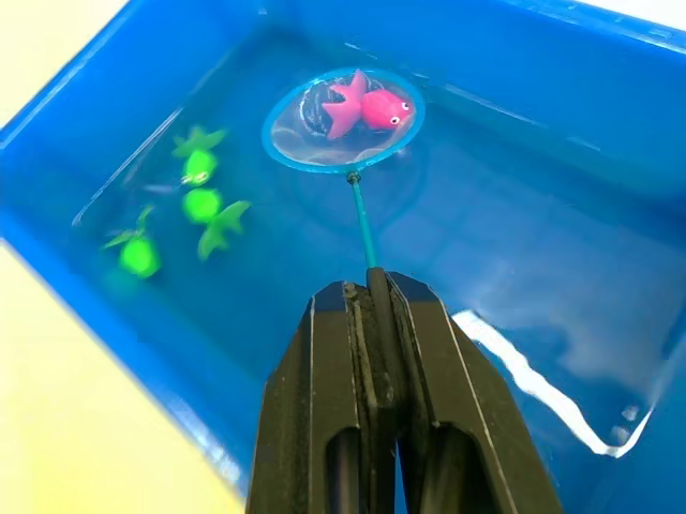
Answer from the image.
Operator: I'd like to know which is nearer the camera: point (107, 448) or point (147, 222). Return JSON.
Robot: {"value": "point (107, 448)"}
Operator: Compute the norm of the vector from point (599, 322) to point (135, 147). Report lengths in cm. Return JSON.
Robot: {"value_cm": 24.7}
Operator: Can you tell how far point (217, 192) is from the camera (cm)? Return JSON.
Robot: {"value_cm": 22.1}
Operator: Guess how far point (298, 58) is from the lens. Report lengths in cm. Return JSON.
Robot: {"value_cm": 24.3}
